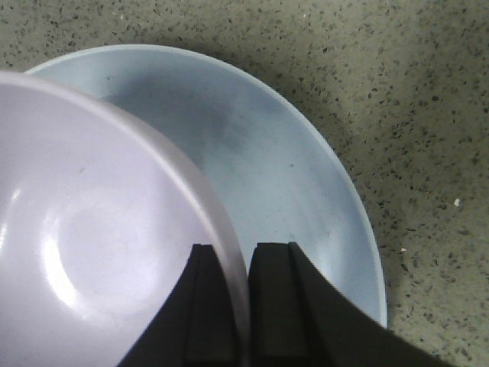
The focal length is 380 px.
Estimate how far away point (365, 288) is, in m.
0.148
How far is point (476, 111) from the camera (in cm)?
15.4
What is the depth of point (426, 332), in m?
0.168
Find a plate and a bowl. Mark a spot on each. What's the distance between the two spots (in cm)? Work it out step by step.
Plate: at (284, 187), depth ≈ 16.2 cm
Bowl: at (105, 206), depth ≈ 16.2 cm
Difference across the image ≈ 7.7 cm
Depth difference = 16.2 − 16.2 = 0.0 cm
Distance = √(difference across the image² + depth difference²) = √(7.7² + 0.0²) = 7.7 cm
